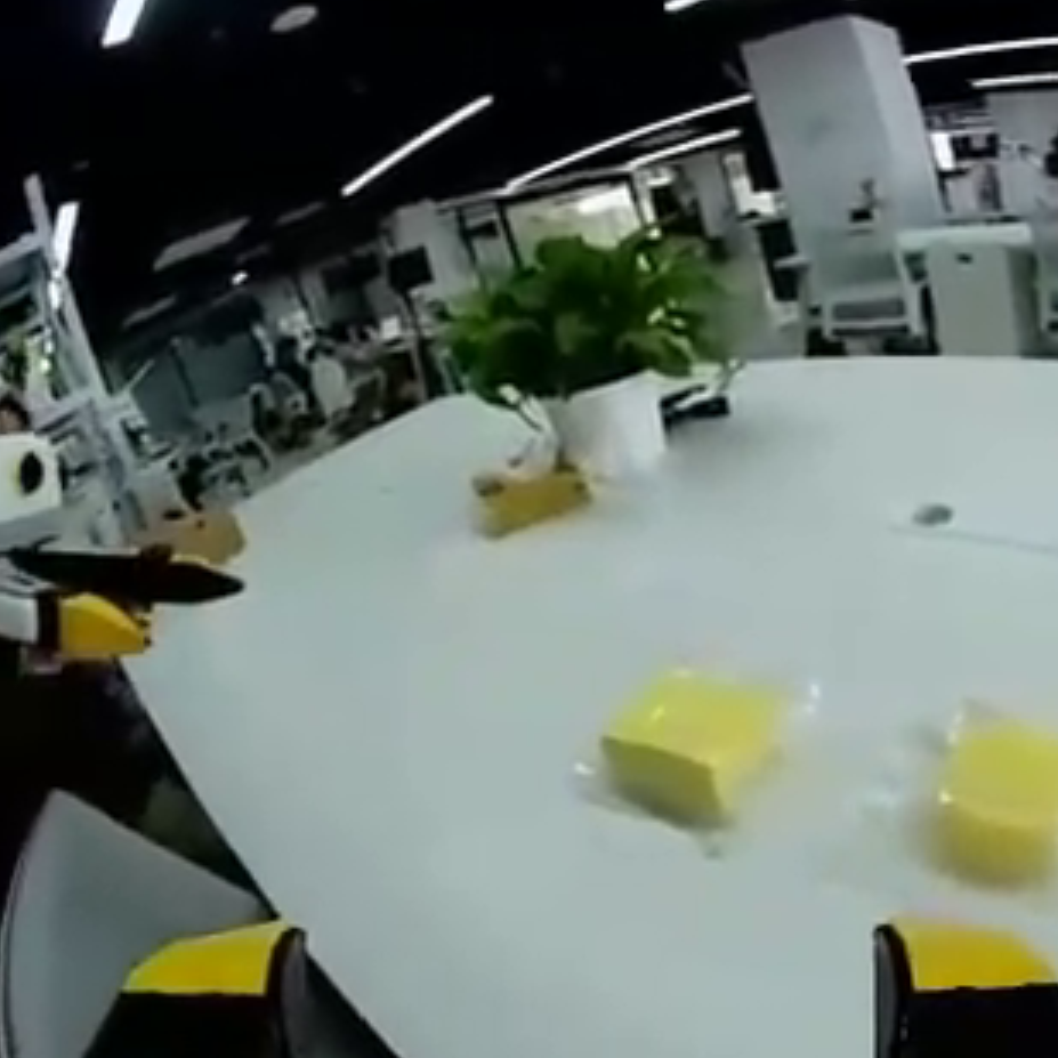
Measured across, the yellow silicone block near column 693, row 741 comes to 9.9 cm.
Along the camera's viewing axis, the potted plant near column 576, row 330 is 76.2 cm out.
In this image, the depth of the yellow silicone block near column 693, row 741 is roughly 40.1 cm.
